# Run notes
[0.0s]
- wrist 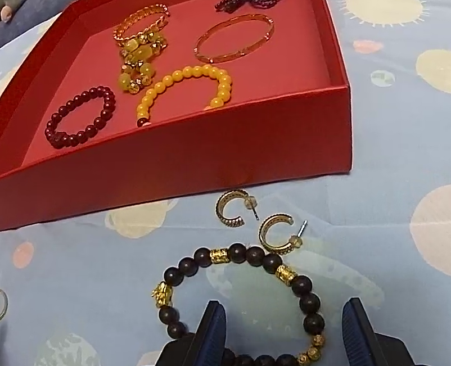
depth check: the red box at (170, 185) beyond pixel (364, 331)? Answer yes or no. yes
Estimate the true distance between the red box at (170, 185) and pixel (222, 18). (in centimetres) about 17.7 centimetres
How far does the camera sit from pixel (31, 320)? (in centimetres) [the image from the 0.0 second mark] about 16.5 centimetres
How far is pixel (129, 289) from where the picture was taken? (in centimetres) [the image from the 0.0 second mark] about 15.5 centimetres
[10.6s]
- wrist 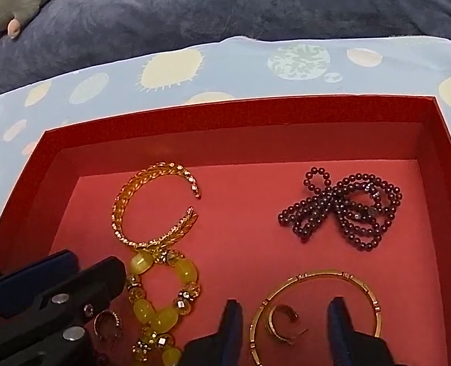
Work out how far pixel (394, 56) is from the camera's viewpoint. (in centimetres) about 25.2 centimetres
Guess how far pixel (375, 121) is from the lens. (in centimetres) about 16.9 centimetres
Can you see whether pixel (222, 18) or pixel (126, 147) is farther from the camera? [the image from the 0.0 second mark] pixel (222, 18)
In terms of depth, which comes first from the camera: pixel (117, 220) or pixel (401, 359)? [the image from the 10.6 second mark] pixel (401, 359)
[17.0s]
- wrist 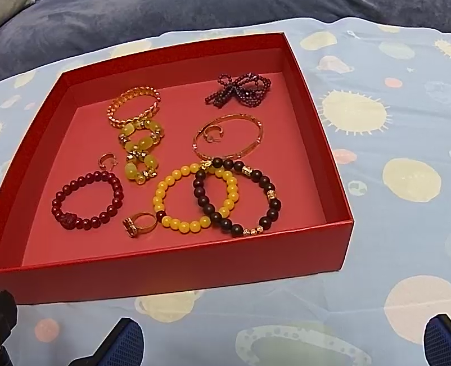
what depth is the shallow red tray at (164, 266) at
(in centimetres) about 18.1 centimetres
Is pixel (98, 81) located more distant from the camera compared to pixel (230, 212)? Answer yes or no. yes
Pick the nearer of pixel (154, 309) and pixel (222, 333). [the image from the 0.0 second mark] pixel (222, 333)
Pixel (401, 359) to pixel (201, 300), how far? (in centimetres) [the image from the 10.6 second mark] about 9.9 centimetres
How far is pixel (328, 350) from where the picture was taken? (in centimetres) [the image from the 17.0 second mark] about 16.8 centimetres
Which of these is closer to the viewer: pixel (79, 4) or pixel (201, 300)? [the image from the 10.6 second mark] pixel (201, 300)
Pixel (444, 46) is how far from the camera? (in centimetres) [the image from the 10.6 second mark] about 24.7 centimetres
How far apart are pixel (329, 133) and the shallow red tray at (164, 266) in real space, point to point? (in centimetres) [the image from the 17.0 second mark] about 18.0 centimetres
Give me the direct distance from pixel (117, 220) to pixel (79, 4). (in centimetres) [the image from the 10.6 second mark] about 83.4 centimetres
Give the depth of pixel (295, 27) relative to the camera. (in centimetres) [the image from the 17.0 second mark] about 43.6 centimetres
